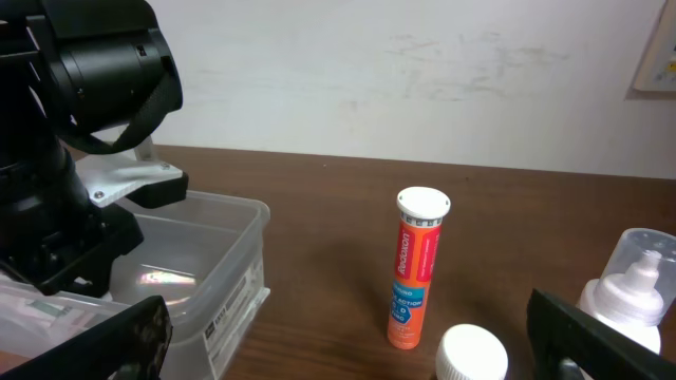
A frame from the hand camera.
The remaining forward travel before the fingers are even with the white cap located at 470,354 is 3.6 centimetres.
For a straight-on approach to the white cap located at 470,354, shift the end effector 6.0 centimetres right and 5.8 centimetres down.
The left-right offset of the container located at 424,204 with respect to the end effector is 5.6 centimetres right.
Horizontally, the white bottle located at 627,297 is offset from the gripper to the right.
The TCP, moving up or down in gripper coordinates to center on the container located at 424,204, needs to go 2.9 centimetres down.
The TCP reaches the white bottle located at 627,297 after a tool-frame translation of 15.6 centimetres right, 5.7 centimetres down and 7.0 centimetres forward.
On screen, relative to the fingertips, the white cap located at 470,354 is lower.
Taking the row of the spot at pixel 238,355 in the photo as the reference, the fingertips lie above it.
